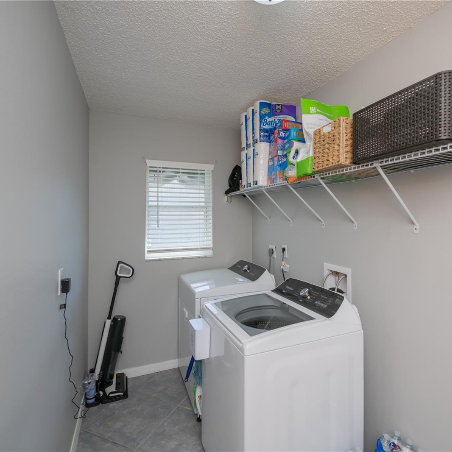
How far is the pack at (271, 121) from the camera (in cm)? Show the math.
Edge pixels: (253, 120), (297, 120)
Actual span ≈ 34.1 cm
Span in pixels = 297 − 253 = 44 px
Focal length ≈ 260 px
Distance = focal length × actual span ÷ span in pixels = 260 × 34.1 ÷ 44 = 201.5 cm
